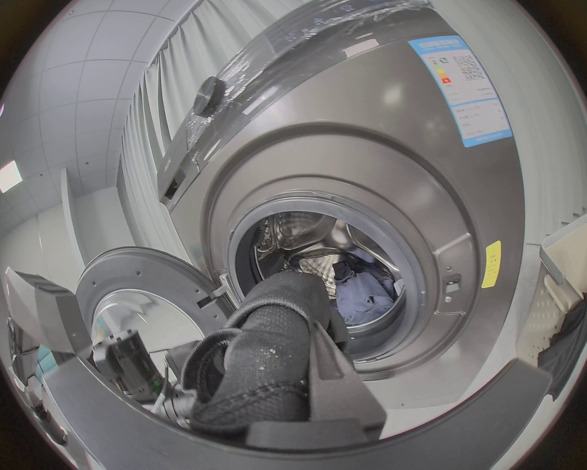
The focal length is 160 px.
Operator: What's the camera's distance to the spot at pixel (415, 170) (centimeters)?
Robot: 11.3 centimeters
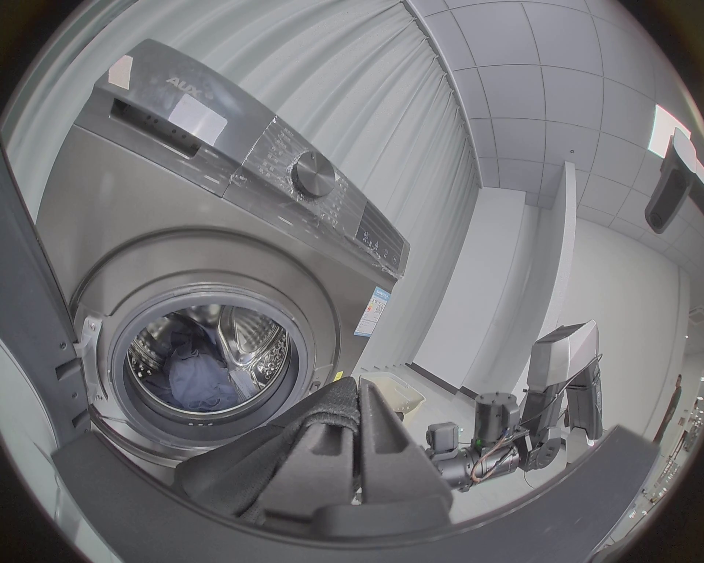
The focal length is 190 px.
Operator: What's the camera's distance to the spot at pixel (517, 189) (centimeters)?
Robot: 210.0 centimeters
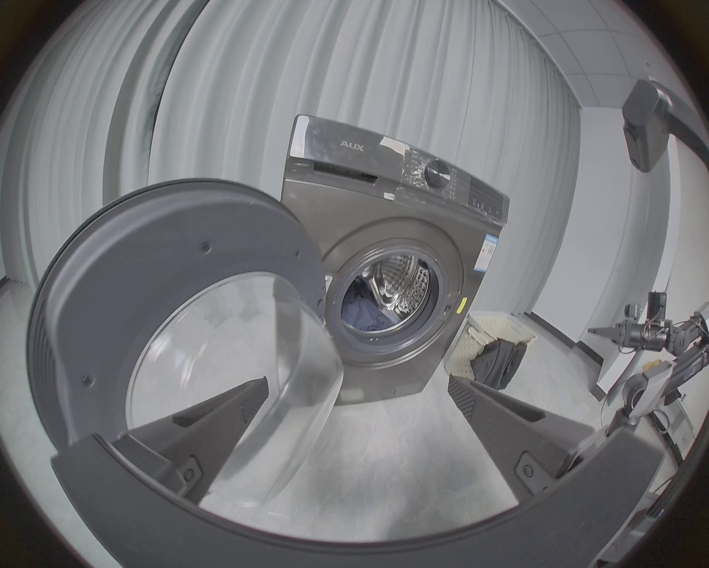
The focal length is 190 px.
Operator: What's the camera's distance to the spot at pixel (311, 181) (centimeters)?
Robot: 31.7 centimeters
